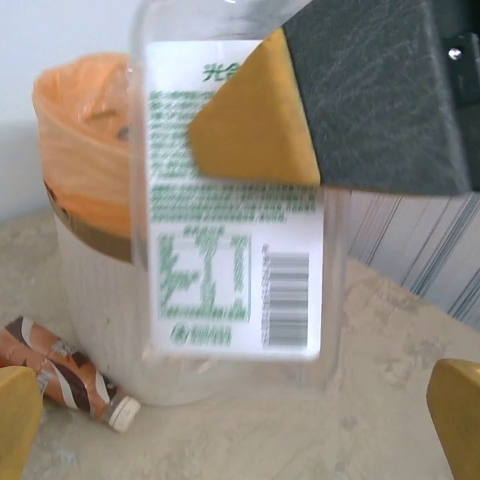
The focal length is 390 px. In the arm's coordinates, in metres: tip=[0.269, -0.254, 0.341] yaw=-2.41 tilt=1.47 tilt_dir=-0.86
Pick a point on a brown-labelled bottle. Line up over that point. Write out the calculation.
Brown-labelled bottle: at (61, 373)
Going straight down, the gripper lands: below the image
Offset right in the image ≈ -0.121 m
Offset up in the image ≈ 0.190 m
Image right, in the arm's axes = (cos(yaw), sin(yaw)) = (cos(-2.41), sin(-2.41)) = (-0.744, -0.668)
Image up, in the arm's axes = (-sin(yaw), cos(yaw)) = (0.668, -0.744)
Move = offset right × image right + offset up × image up = -0.121 × (-0.744, -0.668) + 0.190 × (0.668, -0.744) = (0.217, -0.061) m
New position = tip + move = (0.269, -0.254) + (0.217, -0.061) = (0.486, -0.315) m
Distance to move = √(0.217² + (-0.061)²) = 0.225 m
Lined up before the move (within 0.02 m)? 0.225 ≥ 0.02, so no
